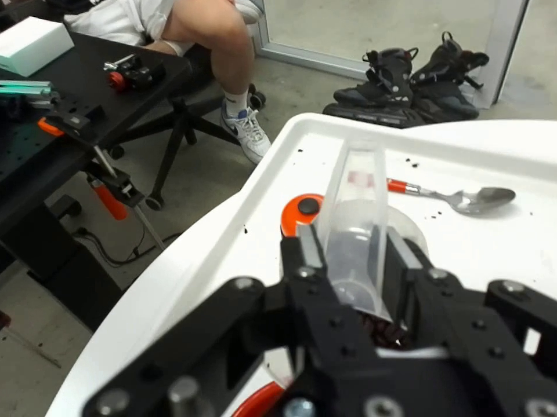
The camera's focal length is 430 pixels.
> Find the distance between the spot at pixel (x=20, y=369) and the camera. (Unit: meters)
Around 1.305m.
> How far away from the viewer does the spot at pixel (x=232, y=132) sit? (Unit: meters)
That's 1.689m.
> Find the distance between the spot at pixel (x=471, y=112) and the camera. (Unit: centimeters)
About 164.1cm.
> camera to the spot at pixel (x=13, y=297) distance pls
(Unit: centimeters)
About 148.1cm.
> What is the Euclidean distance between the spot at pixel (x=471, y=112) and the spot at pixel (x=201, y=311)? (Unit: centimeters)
Best guess: 175.2cm.
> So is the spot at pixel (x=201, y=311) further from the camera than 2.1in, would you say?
Yes
